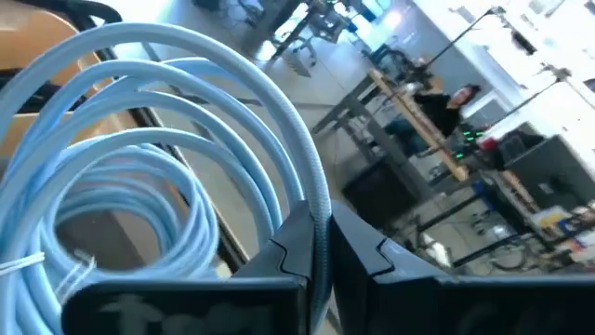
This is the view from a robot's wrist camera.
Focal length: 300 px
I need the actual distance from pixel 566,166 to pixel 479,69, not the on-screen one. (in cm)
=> Straight line: 177.8 centimetres.
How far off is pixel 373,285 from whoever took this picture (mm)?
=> Estimated at 61 millimetres.
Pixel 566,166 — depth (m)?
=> It's about 2.396 metres away.
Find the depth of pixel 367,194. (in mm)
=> It's about 2896 millimetres away.
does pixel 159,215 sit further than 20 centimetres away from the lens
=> Yes
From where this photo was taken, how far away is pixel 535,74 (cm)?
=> Somewhere near 358.7 centimetres.
